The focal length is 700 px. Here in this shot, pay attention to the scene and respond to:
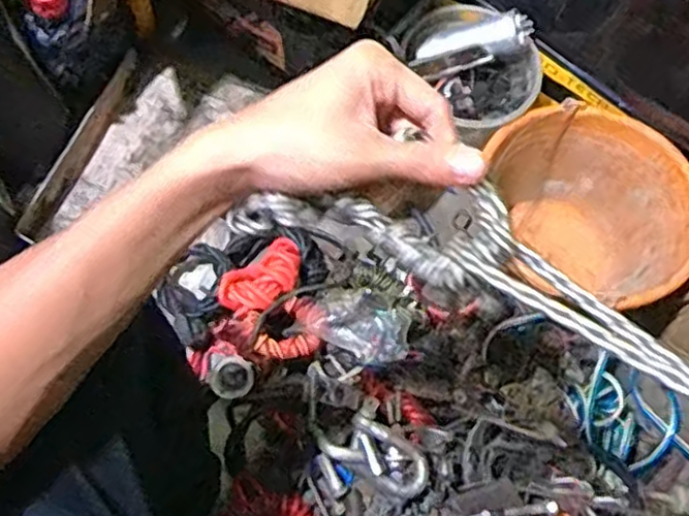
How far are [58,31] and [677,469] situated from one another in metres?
0.889

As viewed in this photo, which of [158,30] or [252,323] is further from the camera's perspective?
[158,30]

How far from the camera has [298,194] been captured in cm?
34.7

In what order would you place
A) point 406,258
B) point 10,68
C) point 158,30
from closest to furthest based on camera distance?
point 406,258 < point 10,68 < point 158,30

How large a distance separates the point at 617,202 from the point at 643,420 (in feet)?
0.893

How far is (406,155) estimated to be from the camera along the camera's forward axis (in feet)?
1.085

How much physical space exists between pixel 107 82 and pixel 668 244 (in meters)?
0.742

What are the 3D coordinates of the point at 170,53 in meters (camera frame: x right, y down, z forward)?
(-0.259, -0.307, 1.037)

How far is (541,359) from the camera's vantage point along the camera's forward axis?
0.865m

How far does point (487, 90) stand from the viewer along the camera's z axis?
849 mm

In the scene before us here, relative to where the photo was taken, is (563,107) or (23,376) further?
(563,107)

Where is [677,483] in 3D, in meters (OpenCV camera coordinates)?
(0.391, 0.265, 0.843)

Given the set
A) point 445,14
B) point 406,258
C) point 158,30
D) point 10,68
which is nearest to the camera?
point 406,258

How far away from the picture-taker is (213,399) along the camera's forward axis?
2.715 feet

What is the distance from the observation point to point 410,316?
32.20 inches

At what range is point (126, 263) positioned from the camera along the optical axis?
0.356m

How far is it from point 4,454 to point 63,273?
0.341 ft

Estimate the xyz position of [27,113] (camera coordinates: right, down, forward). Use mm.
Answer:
(-388, -178, 851)

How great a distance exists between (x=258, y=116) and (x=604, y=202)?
699mm

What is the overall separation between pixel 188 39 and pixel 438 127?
78.6 cm

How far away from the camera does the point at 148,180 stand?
1.138 feet

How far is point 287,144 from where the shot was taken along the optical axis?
0.335 m
